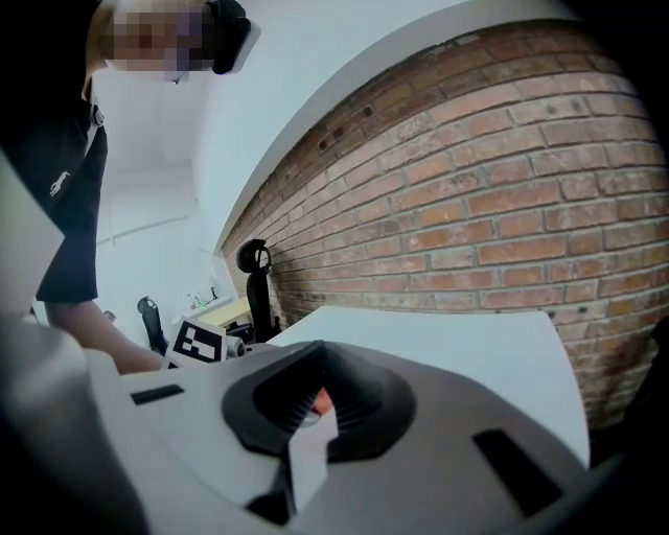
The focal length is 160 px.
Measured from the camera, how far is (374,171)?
0.402 m

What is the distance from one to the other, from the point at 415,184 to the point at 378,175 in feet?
0.351

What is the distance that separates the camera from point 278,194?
0.715 metres

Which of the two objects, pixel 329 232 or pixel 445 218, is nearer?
pixel 445 218

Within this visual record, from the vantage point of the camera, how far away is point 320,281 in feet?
2.308

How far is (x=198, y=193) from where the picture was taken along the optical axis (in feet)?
5.466

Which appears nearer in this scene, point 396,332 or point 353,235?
point 396,332

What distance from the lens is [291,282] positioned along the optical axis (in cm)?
88.1

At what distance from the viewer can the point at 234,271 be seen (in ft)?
5.810

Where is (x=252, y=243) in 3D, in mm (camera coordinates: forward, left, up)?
(718, 396, 108)

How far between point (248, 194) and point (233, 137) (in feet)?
1.083

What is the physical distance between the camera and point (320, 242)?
63.0cm

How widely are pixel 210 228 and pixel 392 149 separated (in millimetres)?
1894

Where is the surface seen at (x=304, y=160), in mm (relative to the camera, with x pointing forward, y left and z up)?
(544, 113, 412)

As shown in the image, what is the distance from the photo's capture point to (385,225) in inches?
17.14

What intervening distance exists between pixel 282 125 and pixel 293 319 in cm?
102.3

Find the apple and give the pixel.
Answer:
(322, 400)

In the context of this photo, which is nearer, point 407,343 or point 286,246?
point 407,343
